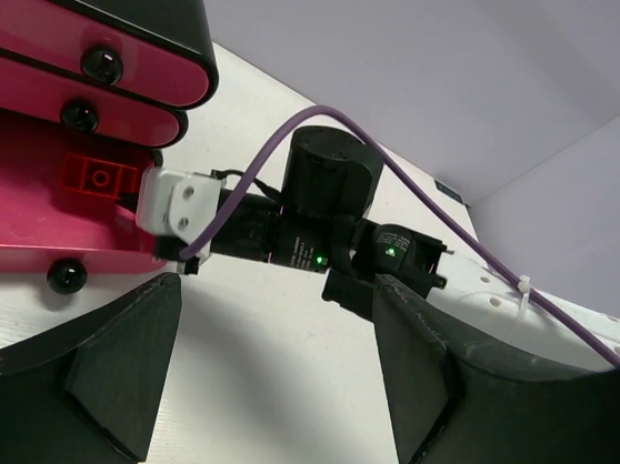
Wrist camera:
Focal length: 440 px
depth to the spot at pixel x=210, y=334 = 44.1 centimetres
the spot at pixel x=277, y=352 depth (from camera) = 48.4 centimetres
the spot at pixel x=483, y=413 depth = 6.4 centimetres
